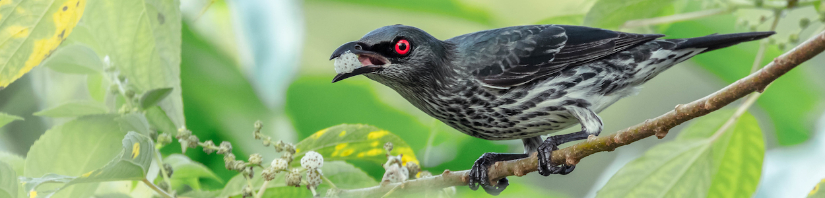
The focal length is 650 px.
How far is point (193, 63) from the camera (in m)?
0.429
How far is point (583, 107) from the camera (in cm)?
32.3
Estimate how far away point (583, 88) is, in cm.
32.7
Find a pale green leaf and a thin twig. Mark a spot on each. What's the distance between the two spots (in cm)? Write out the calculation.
Pale green leaf: at (354, 144), depth ≈ 30.2 cm
Thin twig: at (674, 18), depth ≈ 31.5 cm
Gap in the image plane ≈ 16.6 cm
Depth gap = 31.5 − 30.2 = 1.3 cm
Straight-line distance = √(gap in the image plane² + depth gap²) = √(16.6² + 1.3²) = 16.7 cm
